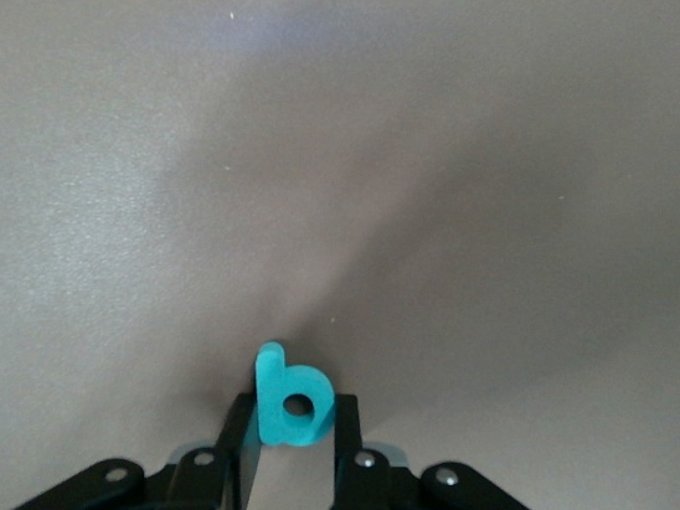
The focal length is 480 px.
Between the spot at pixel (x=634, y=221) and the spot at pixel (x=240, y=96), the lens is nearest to the spot at pixel (x=240, y=96).
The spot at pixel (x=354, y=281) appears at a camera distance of 156 mm.
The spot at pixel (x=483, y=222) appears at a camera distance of 158 mm.
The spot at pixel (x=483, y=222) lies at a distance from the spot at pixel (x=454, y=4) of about 68 mm.
